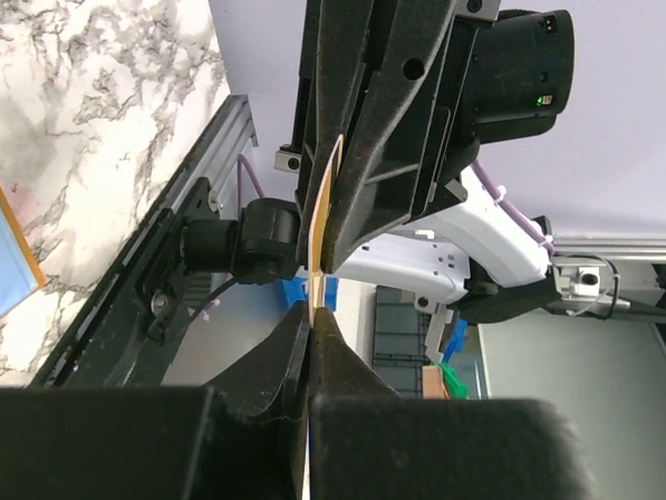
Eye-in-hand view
How much more distant from the viewpoint is the surface at (203, 135) than the surface at (328, 271)?
A: 29.8 centimeters
B: 14.5 centimeters
C: 42.9 centimeters
D: 20.8 centimeters
Answer: C
Which is closer: the surface at (346, 142), the surface at (125, 242)?
A: the surface at (125, 242)
B: the surface at (346, 142)
Answer: B
whether the surface at (132, 23) is farther from the viewer than the surface at (215, 269)
A: Yes
B: No
Answer: B
Camera-to-surface at (357, 99) range?
A: 15.9 centimeters
B: 7.7 centimeters
Answer: A
If I drew a straight line from the surface at (132, 23) to the surface at (203, 135), how long would it be?
A: 12.2 centimeters
B: 24.7 centimeters
C: 8.6 centimeters
D: 17.4 centimeters
Answer: D
